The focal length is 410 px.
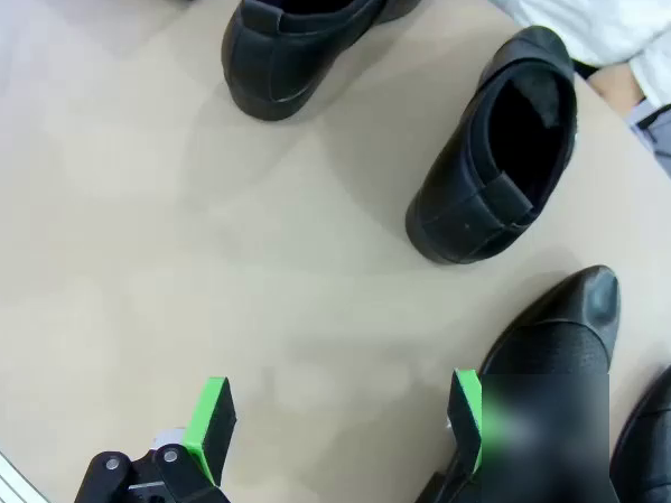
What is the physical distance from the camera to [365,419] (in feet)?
0.830

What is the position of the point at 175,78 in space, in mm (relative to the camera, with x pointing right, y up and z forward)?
(-123, 134, 279)

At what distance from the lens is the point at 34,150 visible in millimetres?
251

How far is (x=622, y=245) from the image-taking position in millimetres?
316

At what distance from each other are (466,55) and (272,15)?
0.211 meters

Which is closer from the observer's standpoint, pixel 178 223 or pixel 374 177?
pixel 178 223

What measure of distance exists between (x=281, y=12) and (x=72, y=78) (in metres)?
0.207

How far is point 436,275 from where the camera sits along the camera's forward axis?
0.280m

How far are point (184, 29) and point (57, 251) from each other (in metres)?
0.203

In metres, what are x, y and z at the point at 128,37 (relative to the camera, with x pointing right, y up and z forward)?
(-0.175, 0.183, 0.280)

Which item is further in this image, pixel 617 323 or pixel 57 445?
pixel 617 323

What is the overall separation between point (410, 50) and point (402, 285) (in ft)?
0.653

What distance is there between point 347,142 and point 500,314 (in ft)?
0.552

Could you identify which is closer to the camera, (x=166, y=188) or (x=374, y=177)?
(x=166, y=188)

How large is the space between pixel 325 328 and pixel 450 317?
0.089 m

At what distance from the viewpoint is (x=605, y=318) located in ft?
0.842

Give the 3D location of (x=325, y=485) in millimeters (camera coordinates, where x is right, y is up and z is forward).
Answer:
(-7, -155, 240)

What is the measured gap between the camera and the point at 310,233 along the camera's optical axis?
272mm

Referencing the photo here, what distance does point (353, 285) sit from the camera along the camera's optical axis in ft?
0.884

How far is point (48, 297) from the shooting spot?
0.770ft

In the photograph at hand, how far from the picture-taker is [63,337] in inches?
9.13
